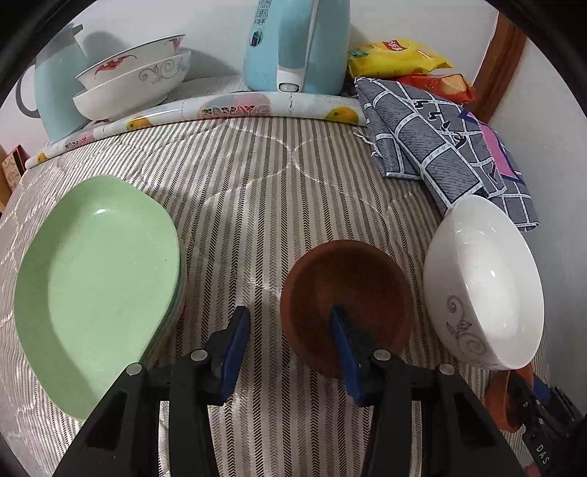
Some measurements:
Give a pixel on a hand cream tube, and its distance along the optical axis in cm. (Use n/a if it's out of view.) n/a
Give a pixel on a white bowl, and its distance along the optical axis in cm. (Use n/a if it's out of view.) (481, 279), 8.5 centimetres
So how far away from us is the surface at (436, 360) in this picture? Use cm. 12.2 centimetres
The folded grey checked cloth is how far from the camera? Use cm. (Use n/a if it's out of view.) 13.7 centimetres
